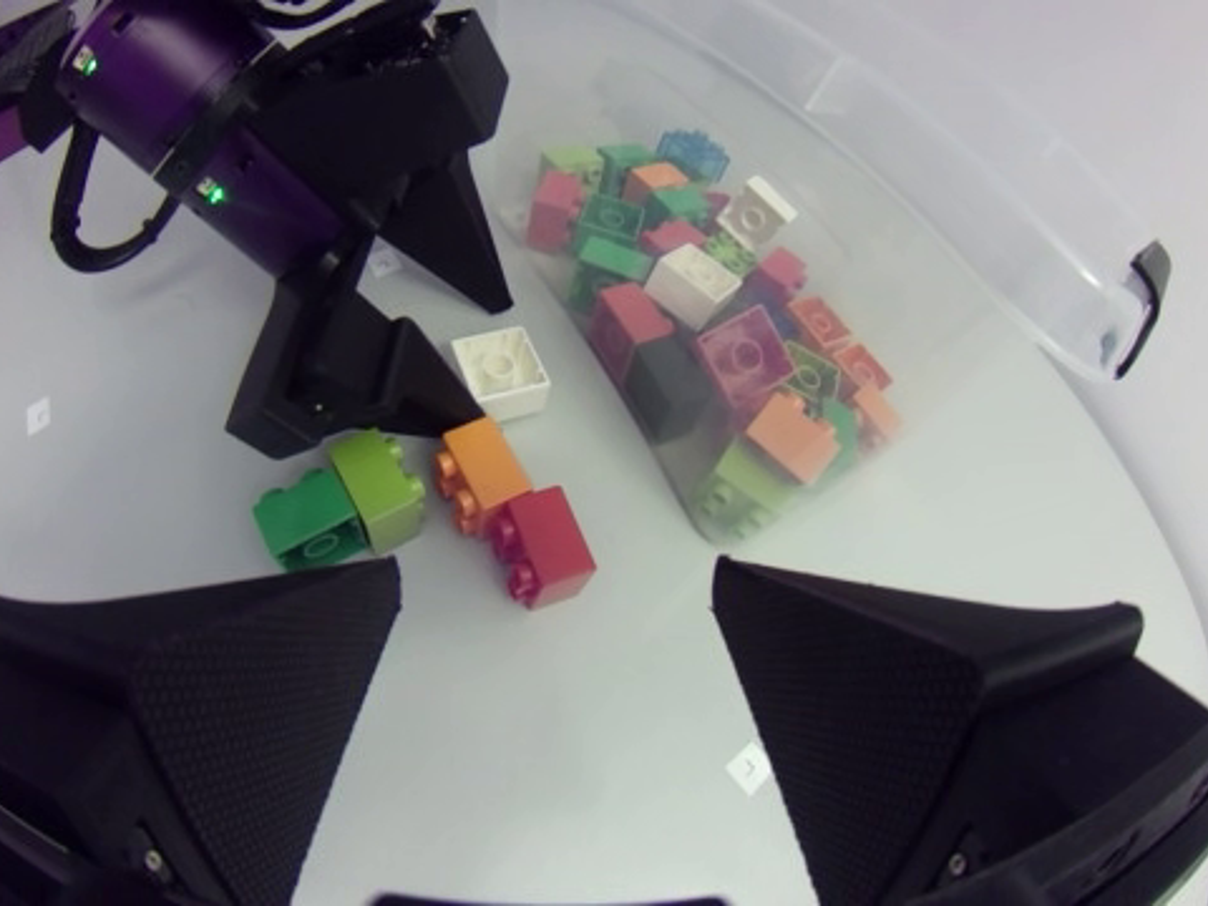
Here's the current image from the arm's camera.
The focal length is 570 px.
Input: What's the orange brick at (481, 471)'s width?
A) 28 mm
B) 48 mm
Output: A
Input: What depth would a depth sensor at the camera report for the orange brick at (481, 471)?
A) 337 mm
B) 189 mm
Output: B
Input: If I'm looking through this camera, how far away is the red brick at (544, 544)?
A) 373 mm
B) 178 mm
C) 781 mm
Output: B
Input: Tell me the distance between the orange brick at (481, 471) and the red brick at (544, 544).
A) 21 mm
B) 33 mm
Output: B
